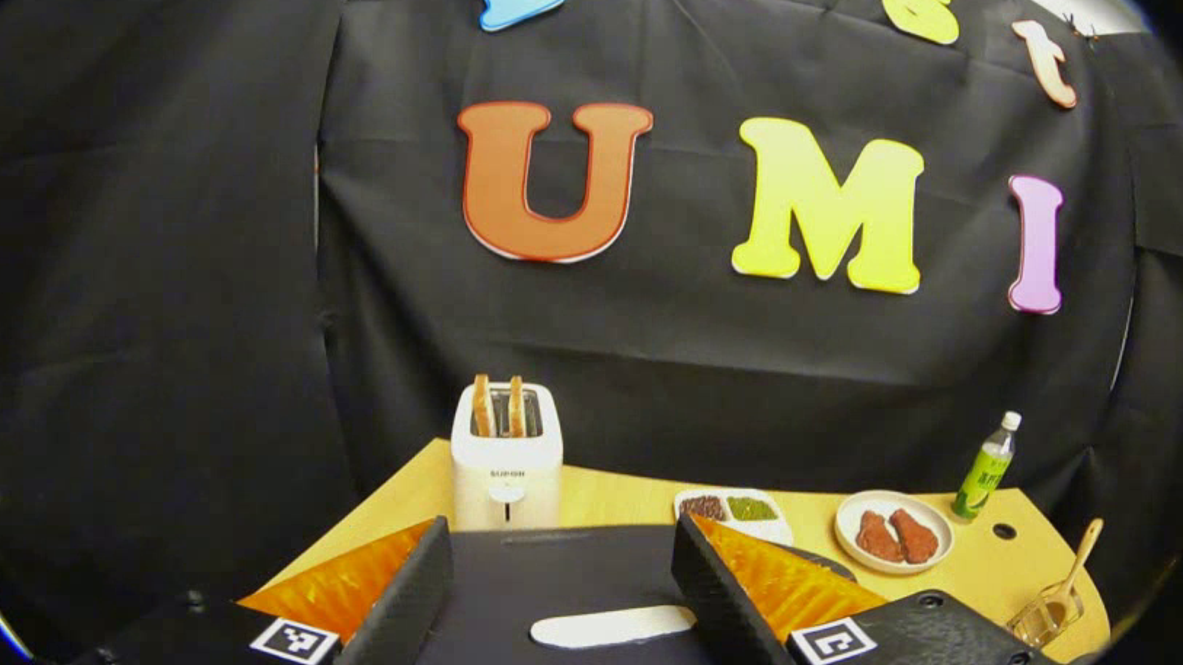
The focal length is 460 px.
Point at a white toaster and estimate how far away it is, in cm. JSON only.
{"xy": [507, 467], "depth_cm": 44.9}
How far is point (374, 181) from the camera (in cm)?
70.2
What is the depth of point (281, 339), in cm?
67.8
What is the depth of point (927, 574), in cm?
38.1
